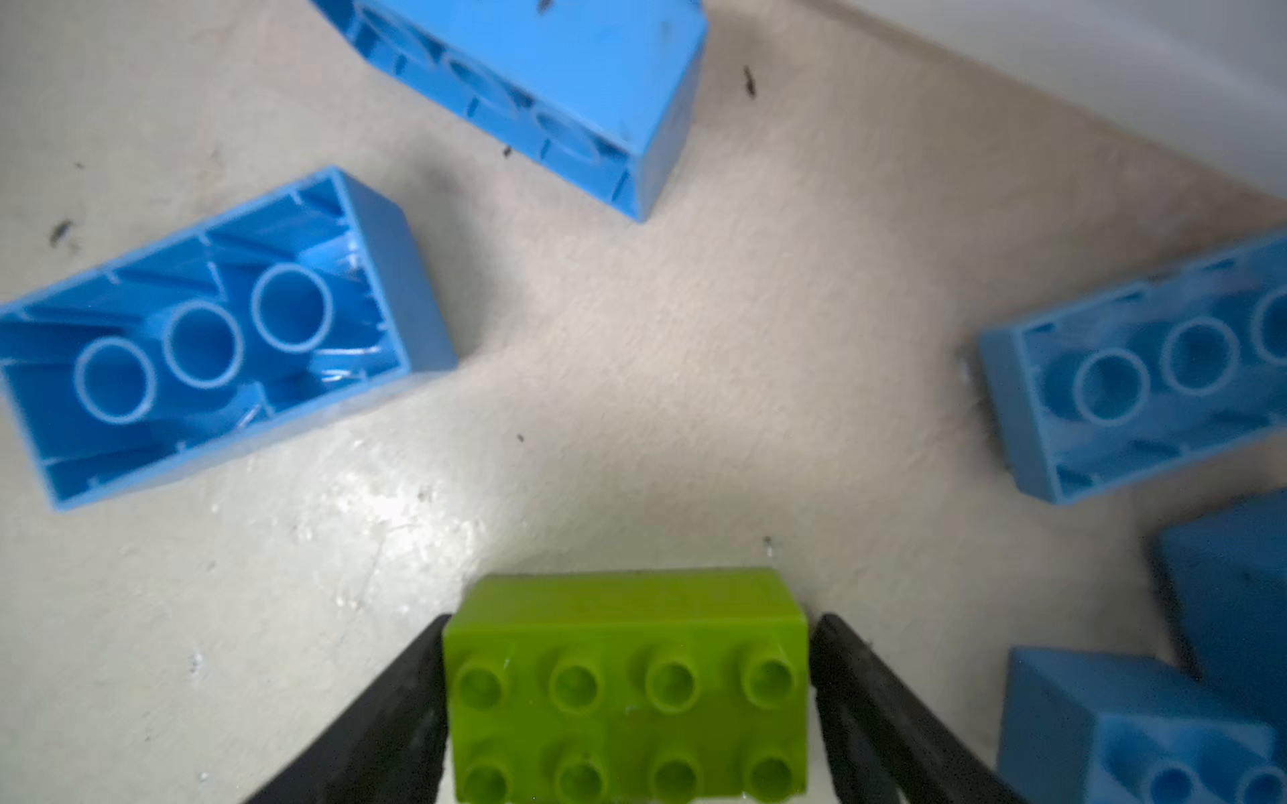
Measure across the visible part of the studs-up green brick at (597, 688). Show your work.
Actual size ≈ 6.1 cm
Edges: (449, 692), (807, 684)
Size in pixels = √((807 - 449)² + (692 - 684)²) = 358 px
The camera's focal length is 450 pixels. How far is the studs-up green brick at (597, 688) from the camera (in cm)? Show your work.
Distance = focal length · actual size / size in pixels = 450 · 6.1 / 358 = 7.7 cm
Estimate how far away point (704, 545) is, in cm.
9.7
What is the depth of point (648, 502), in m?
0.096
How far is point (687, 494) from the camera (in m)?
0.096
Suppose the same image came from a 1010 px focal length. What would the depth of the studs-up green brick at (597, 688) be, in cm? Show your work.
Distance = focal length · actual size / size in pixels = 1010 · 6.1 / 358 = 17.2 cm
